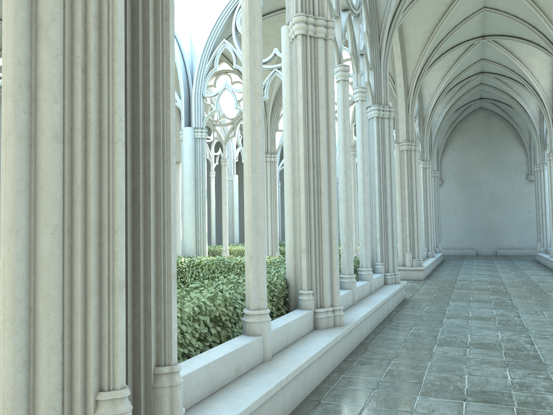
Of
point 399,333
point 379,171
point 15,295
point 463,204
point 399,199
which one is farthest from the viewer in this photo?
point 463,204

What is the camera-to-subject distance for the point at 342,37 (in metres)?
7.61

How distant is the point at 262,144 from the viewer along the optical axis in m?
4.35

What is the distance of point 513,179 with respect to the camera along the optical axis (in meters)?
24.7

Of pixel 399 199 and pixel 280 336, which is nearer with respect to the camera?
pixel 280 336

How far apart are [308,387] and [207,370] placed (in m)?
1.39

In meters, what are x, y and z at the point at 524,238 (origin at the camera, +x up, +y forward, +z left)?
(-1.58, 24.43, -12.63)

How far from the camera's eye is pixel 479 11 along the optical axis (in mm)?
13811

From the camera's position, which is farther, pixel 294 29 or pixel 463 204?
pixel 463 204

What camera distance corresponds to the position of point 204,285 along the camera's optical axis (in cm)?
562

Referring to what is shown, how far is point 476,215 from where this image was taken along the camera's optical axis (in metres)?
25.3

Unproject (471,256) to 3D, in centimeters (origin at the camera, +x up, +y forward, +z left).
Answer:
(-249, 2444, -994)

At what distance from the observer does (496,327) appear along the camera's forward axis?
7154 mm

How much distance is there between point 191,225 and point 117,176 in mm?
9515

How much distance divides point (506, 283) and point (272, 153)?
809 centimetres

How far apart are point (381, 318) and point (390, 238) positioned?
8.40ft

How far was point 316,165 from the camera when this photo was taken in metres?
5.70

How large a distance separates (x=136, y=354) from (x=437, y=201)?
20.8 m

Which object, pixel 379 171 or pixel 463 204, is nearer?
pixel 379 171

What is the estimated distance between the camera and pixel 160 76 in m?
2.59

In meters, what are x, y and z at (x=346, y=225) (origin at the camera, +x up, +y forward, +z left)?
(-0.28, 7.35, -1.08)

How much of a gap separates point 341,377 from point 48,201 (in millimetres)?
3662

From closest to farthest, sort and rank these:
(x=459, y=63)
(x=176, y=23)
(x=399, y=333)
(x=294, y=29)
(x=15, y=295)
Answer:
(x=15, y=295)
(x=294, y=29)
(x=399, y=333)
(x=176, y=23)
(x=459, y=63)
